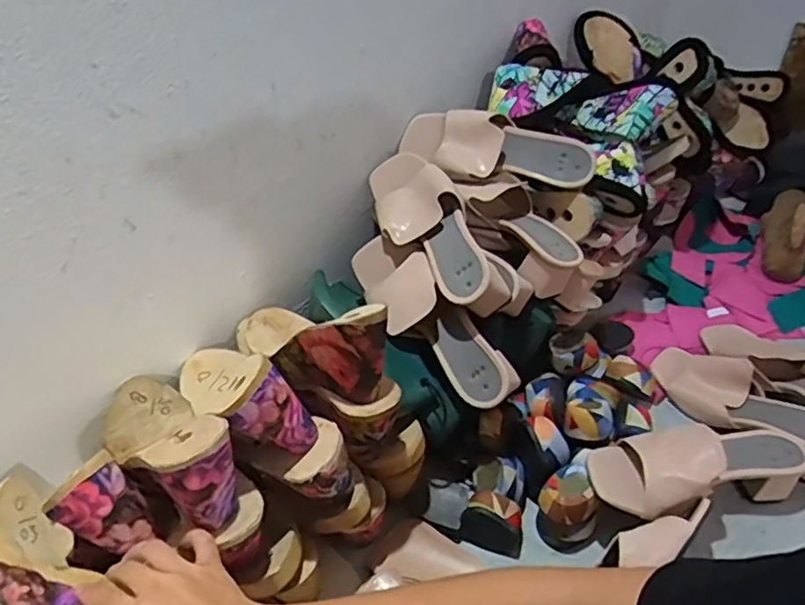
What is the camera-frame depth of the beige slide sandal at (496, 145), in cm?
75.0
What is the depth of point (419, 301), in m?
0.64
